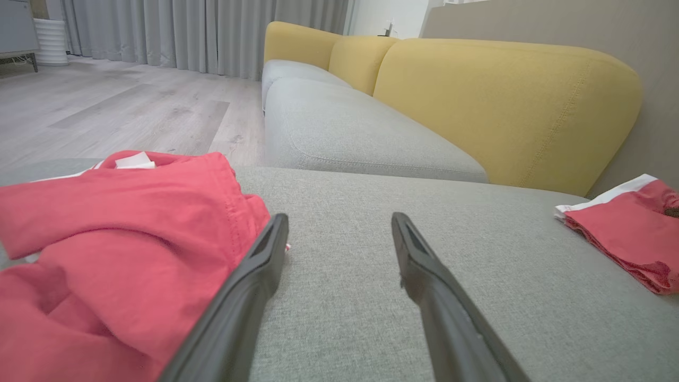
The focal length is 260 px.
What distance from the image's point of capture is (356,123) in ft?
2.315

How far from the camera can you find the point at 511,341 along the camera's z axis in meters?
0.178

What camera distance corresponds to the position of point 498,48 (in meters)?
0.788

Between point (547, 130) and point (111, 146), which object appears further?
point (111, 146)

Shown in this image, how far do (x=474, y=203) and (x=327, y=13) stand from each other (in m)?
3.605

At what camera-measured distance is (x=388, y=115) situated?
916 mm

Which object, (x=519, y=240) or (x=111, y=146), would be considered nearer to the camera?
(x=519, y=240)

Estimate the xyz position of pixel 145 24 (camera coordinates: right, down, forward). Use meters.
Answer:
(-2.101, -1.929, 2.658)

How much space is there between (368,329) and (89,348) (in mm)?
138

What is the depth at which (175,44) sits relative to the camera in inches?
111.44

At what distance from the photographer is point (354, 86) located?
5.980ft

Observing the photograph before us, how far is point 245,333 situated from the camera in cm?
6.5

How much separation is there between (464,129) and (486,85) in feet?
0.470

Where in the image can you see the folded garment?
[631, 233]

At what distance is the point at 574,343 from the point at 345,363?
0.179 meters

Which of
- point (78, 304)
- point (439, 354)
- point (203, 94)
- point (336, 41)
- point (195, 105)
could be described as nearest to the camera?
point (439, 354)

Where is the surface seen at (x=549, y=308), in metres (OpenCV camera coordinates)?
(0.177, 0.089, 0.212)

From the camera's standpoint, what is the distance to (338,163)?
544 millimetres
